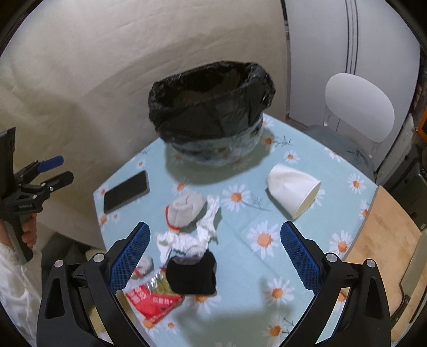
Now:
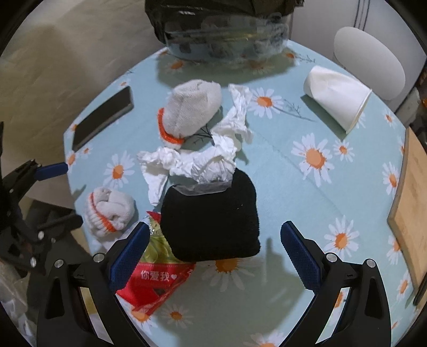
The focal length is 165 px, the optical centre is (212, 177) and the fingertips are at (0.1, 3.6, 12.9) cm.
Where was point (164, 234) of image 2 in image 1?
[167, 280]
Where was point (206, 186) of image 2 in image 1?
[188, 259]
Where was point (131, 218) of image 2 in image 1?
[149, 268]
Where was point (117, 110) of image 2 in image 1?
[137, 193]
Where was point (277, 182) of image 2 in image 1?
[234, 256]
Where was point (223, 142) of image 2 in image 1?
[202, 232]
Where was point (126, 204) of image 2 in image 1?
[147, 261]
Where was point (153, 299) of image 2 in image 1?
[158, 313]
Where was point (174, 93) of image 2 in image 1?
[172, 207]
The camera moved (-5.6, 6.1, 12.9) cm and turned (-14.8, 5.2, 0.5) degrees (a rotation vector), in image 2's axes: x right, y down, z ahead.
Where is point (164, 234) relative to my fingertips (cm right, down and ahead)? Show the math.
Same point in image 1: (167, 280)
Lens distortion: too large to triangulate
Depth ≈ 12.2 cm
Right of the camera ≈ -3.9 cm
Down from the camera ≈ 4.6 cm
From the fingertips = (right, down, depth) - fingertips = (-3.9, 4.6, 12.2) - (0.1, 3.6, 12.9) = (-4.0, 1.0, -0.7) cm
Is that point where the fingertips would close? maybe
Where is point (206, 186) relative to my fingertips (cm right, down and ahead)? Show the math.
Same point in image 1: (188, 259)
Lens distortion: too large to triangulate
Depth ≈ 13.3 cm
Right of the camera = (x - centre x) × depth / focal length = (206 - 212) × 13.3 / 165 = -0.5 cm
Down from the camera = (y - centre y) × depth / focal length = (186 - 177) × 13.3 / 165 = 0.7 cm
From the fingertips = (right, down, depth) - fingertips = (-0.5, 0.7, 13.3) - (0.1, 3.6, 12.9) = (-0.6, -2.9, 0.4) cm
Is that point where the fingertips would close? no
